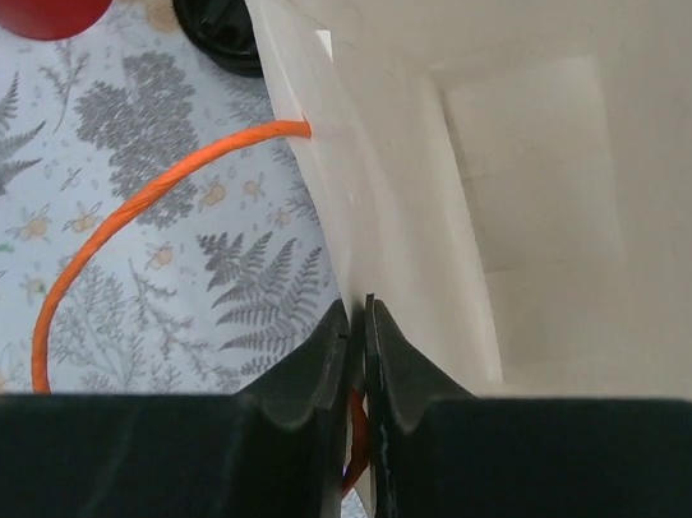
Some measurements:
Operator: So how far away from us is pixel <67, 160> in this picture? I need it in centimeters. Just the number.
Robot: 37.0
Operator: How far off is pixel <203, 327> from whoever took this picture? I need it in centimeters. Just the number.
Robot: 36.5
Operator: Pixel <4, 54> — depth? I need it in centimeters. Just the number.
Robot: 37.3
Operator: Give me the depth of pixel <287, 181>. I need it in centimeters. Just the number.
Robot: 36.9
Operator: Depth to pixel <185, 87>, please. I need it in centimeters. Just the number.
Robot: 37.2
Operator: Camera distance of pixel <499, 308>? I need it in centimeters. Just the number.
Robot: 32.2
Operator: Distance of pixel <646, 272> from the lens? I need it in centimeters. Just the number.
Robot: 29.2
